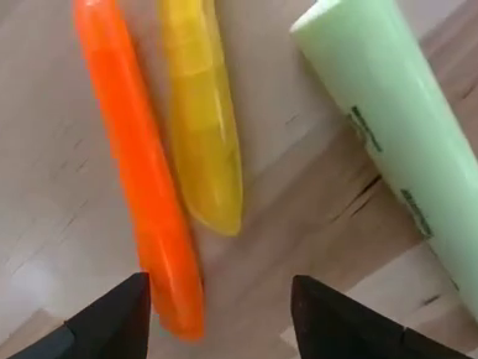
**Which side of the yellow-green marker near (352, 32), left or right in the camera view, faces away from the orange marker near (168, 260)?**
right

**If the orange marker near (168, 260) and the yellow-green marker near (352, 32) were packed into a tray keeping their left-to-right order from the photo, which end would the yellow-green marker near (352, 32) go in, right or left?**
right

